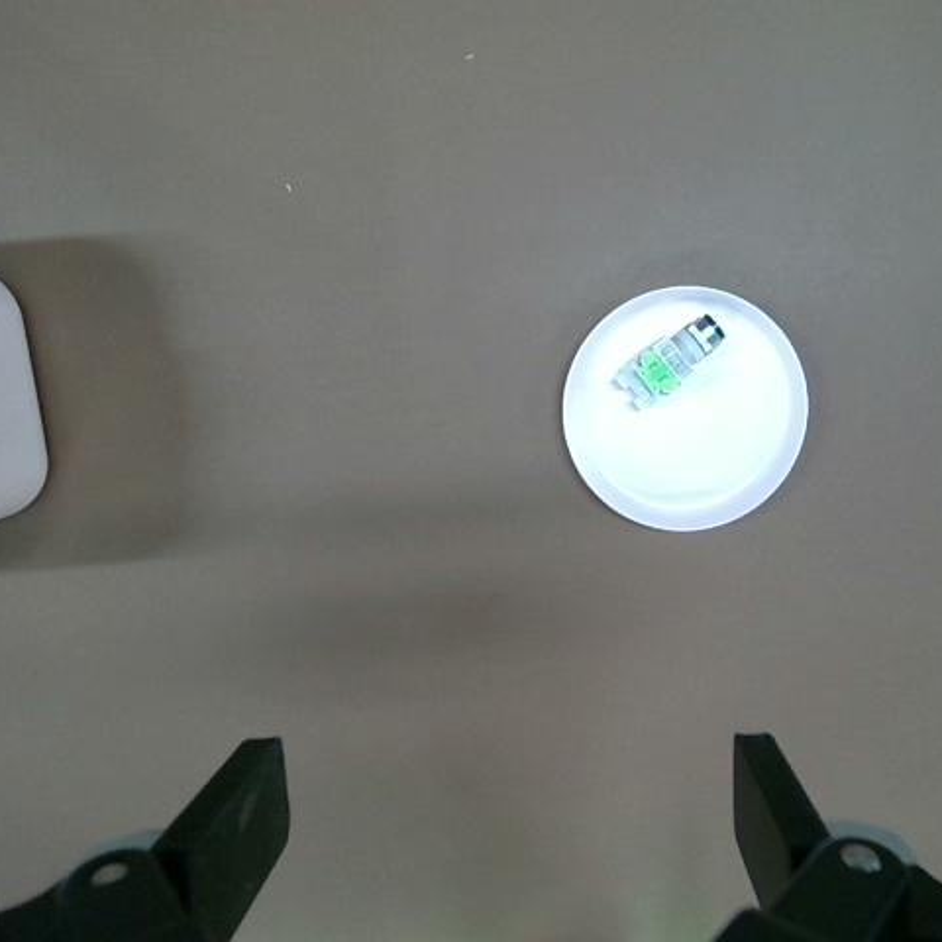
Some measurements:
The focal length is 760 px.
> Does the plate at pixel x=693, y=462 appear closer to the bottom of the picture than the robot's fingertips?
no
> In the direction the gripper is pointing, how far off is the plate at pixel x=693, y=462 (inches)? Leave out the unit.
17.0
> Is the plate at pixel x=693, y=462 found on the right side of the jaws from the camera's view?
yes
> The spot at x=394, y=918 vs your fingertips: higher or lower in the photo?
lower
